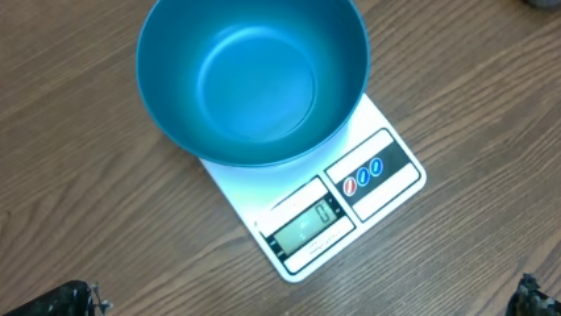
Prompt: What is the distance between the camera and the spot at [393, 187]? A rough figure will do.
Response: The spot at [393, 187] sits about 0.36 m away.

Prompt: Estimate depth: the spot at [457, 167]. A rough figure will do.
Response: Estimated at 0.38 m.

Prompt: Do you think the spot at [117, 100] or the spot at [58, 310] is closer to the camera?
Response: That's the spot at [58, 310].

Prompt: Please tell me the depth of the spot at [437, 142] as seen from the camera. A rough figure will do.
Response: It's 0.39 m away.

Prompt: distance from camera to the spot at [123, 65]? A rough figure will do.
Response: Its depth is about 0.42 m.

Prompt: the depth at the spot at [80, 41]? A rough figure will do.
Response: 0.43 m, roughly.

